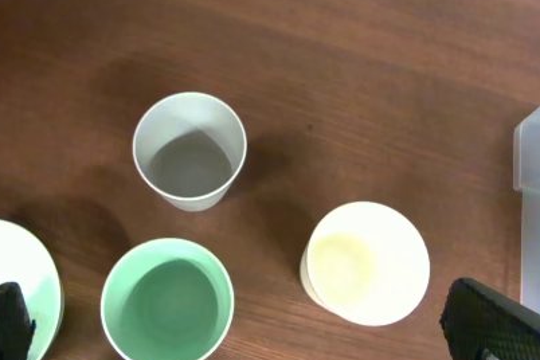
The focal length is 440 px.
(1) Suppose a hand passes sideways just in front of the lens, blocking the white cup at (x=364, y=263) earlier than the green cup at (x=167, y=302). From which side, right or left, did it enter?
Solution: right
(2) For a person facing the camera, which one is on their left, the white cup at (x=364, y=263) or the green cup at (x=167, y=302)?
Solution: the white cup
